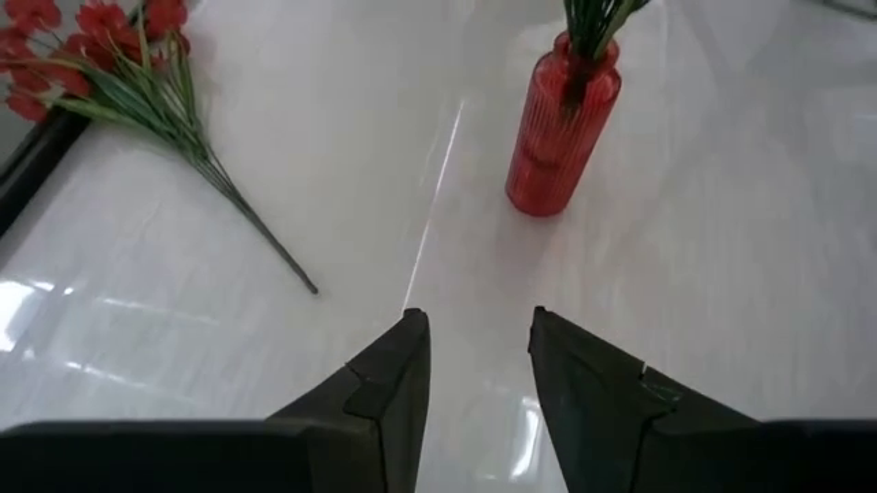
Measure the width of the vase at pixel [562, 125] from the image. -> 1.9in
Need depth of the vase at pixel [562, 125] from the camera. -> 10.4in
